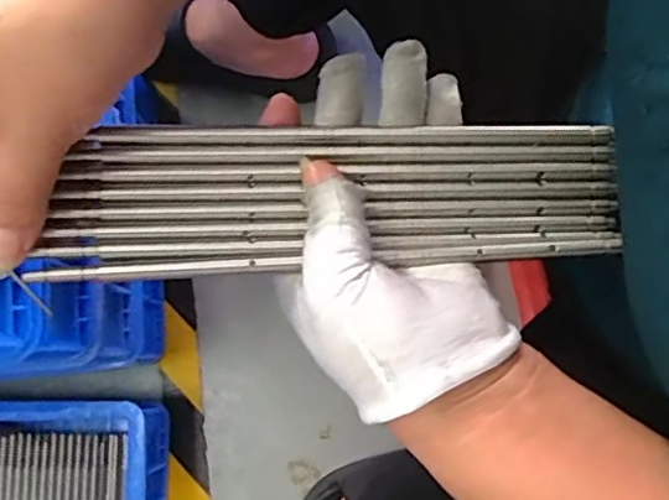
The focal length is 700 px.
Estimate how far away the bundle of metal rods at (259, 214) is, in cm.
29.9
